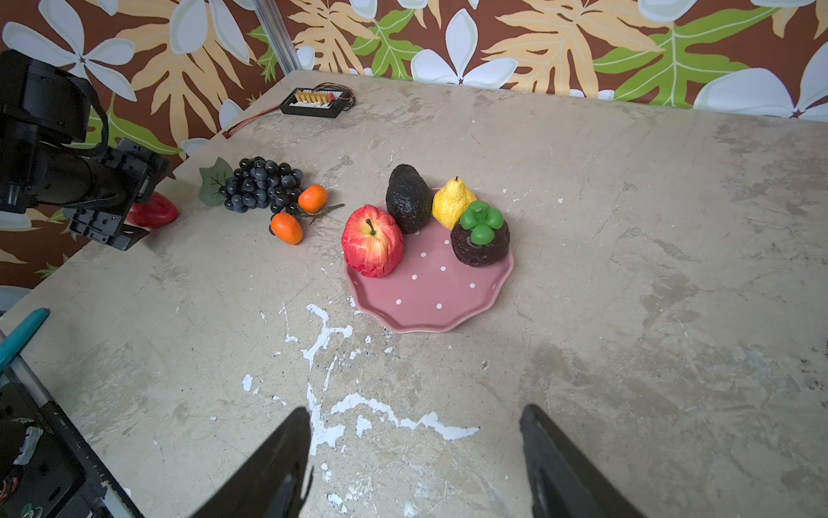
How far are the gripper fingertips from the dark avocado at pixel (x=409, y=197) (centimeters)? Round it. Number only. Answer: 27
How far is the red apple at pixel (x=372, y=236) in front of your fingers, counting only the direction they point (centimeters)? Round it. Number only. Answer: 22
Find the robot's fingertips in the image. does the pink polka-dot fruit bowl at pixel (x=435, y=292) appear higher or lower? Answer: higher
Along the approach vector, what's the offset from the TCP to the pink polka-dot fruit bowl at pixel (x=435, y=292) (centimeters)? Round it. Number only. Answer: 21
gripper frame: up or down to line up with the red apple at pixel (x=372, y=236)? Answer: down
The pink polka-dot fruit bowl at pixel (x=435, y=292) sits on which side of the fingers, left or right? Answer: right
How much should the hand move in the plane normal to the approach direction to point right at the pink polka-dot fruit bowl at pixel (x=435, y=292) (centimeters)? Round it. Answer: right: 3; down: 9
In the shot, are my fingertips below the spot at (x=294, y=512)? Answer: no
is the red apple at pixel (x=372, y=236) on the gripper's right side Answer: no
